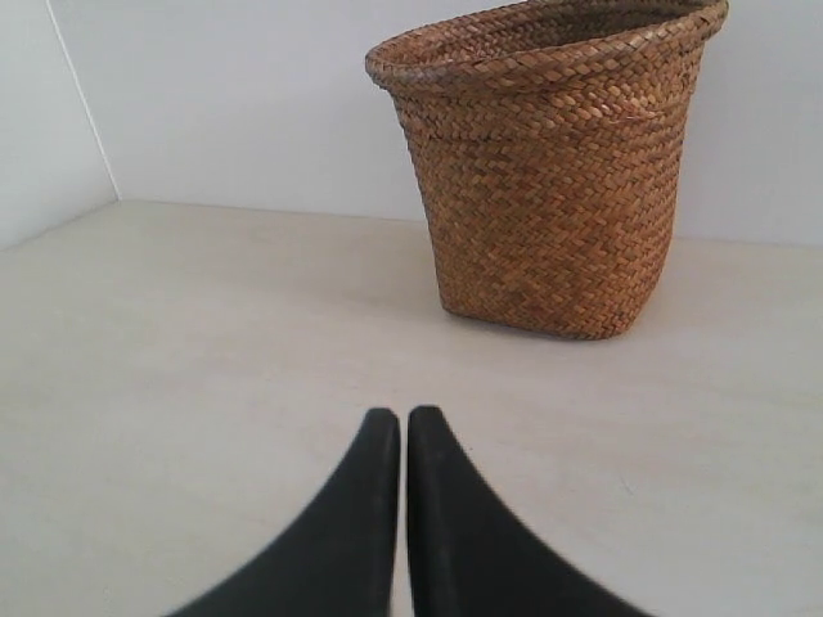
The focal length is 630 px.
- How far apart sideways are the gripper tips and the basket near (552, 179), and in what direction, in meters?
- Something like 0.103 m to the right.
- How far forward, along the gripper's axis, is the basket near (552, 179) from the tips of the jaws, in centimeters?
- 33.2 cm in the pointing direction.
